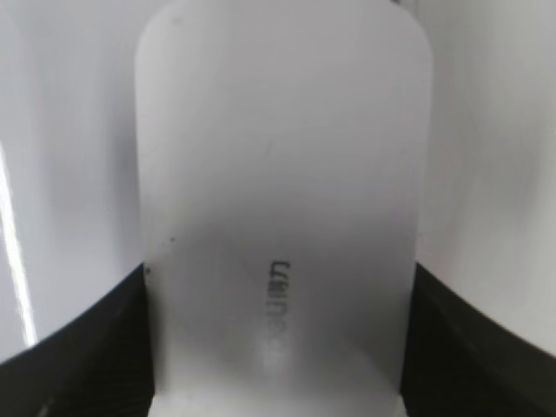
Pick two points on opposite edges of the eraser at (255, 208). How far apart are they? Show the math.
Real size ≈ 6.0 cm
Endpoints: (141, 208), (417, 208)
Size in pixels = 417 − 141 = 276 px
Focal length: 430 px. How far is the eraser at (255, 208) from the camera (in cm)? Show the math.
Distance from the camera = focal length × real size / size in pixels = 430 × 6.0 / 276 = 9.3 cm
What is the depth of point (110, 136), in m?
0.129
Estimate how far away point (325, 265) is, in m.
0.093
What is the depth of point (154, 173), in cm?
9.0
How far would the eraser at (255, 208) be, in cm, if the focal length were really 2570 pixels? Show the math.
Distance from the camera = focal length × real size / size in pixels = 2570 × 6.0 / 276 = 55.9 cm
